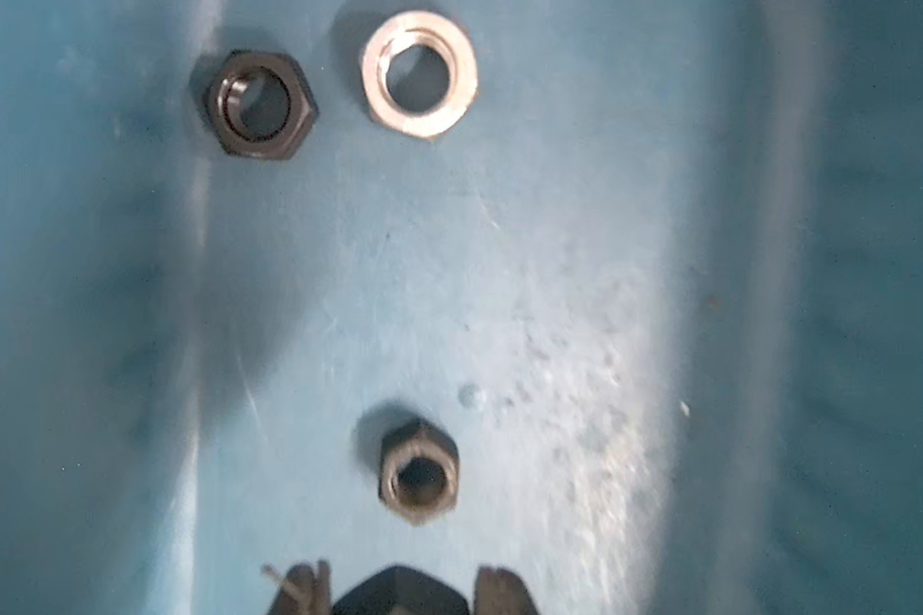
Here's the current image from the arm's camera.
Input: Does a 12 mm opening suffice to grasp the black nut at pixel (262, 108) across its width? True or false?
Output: False
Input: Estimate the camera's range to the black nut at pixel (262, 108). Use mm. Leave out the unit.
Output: 140
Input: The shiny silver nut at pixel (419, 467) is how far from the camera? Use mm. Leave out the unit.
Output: 152
